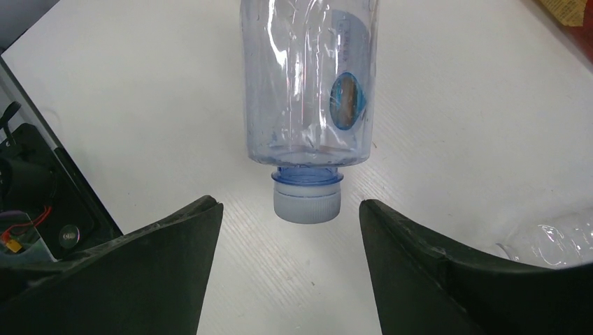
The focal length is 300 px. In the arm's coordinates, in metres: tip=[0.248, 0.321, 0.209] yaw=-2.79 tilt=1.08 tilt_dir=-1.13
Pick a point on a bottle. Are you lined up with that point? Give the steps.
Bottle: pixel (550, 243)
Where the gripper would land if lowered straight down: (322, 217)
Offset right in the image ≈ 0.198 m
Offset up in the image ≈ -0.026 m
Image right, in the arm's axes = (cos(yaw), sin(yaw)) = (cos(-2.79), sin(-2.79)) = (-0.939, -0.344)
Image up, in the arm's axes = (-sin(yaw), cos(yaw)) = (0.344, -0.939)
Move = offset right · image right + offset up · image up = 0.198 · (-0.939, -0.344) + (-0.026) · (0.344, -0.939) = (-0.195, -0.044) m
New position = tip + move = (0.248, 0.321) + (-0.195, -0.044) = (0.053, 0.277) m
Distance to move = √((-0.195)² + (-0.044)²) = 0.200 m
Lined up (within 0.02 m)? 0.200 ≥ 0.02, so no
